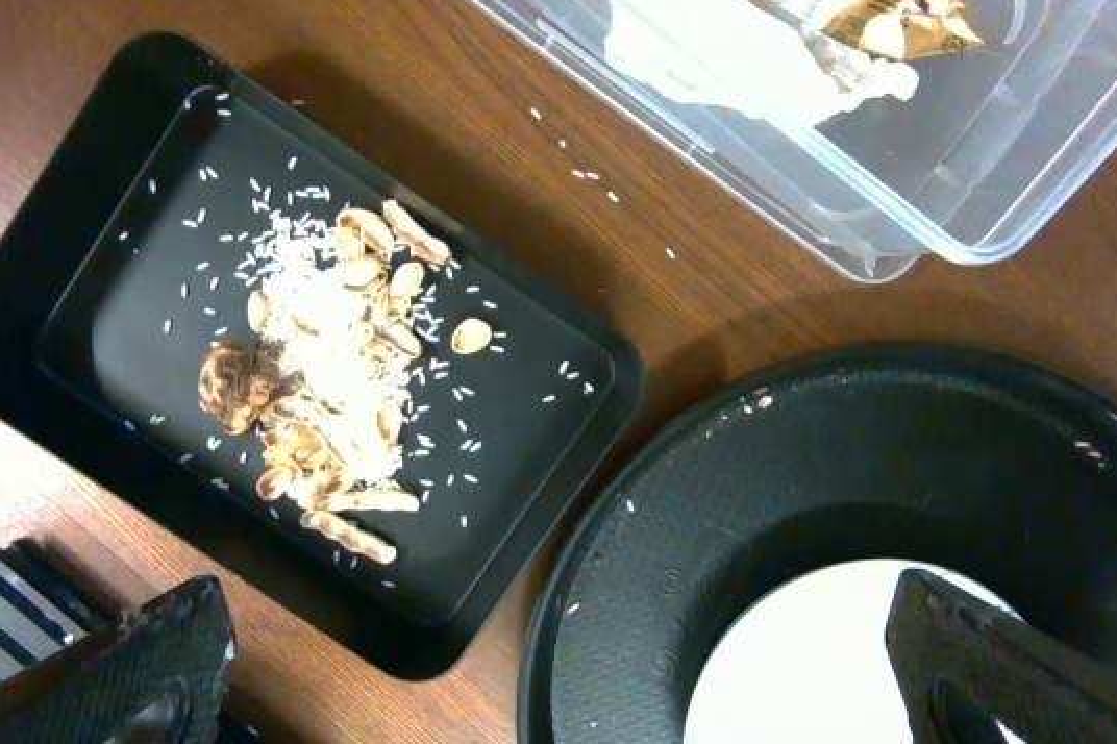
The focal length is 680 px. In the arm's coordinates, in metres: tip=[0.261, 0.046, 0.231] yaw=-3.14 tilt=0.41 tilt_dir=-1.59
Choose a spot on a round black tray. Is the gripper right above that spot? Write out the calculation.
Round black tray: at (924, 453)
Where the gripper would land: (560, 418)
Offset right in the picture ≈ 0.181 m
Offset up in the picture ≈ -0.015 m
Picture right, in the arm's axes = (cos(yaw), sin(yaw)) = (cos(-3.14), sin(-3.14)) = (-1.000, -0.002)
Picture up, in the arm's axes = (-sin(yaw), cos(yaw)) = (0.002, -1.000)
Move = offset right × picture right + offset up × picture up = 0.181 × (-1.000, -0.002) + (-0.015) × (0.002, -1.000) = (-0.181, 0.015) m
Target = tip + move = (0.261, 0.046) + (-0.181, 0.015) = (0.080, 0.061) m
Distance to move = √((-0.181)² + 0.015²) = 0.182 m
Lined up (within 0.02 m)? 0.182 ≥ 0.02, so no
